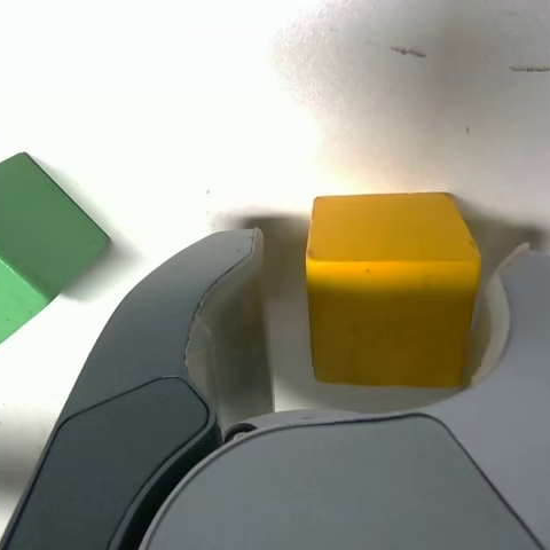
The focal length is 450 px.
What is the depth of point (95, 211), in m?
0.155
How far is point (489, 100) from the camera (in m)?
0.116
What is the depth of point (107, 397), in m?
0.073
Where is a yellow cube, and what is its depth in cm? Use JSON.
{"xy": [393, 288], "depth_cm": 10.4}
